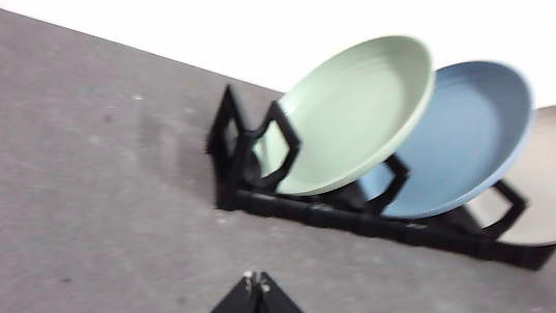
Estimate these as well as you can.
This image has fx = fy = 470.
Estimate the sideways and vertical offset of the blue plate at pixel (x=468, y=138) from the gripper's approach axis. 8.4 inches to the right and 1.6 inches down
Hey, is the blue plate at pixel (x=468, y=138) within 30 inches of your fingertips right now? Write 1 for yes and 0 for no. 1
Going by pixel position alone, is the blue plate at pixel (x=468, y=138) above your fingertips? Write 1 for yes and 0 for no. 1
